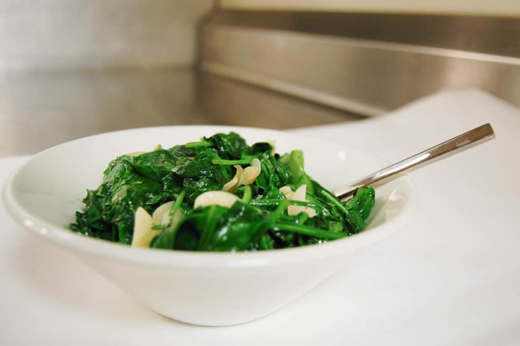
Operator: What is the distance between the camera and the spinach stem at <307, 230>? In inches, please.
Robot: 10.7
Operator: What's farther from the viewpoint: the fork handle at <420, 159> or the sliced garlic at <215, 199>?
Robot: fork handle
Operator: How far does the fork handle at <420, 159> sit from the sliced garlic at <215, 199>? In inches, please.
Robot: 4.0
